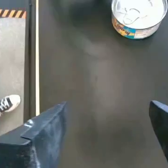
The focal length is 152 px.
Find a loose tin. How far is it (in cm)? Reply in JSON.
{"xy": [139, 18], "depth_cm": 24.1}
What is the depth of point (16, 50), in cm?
108.7
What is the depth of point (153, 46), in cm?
26.3
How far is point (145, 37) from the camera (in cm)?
26.9
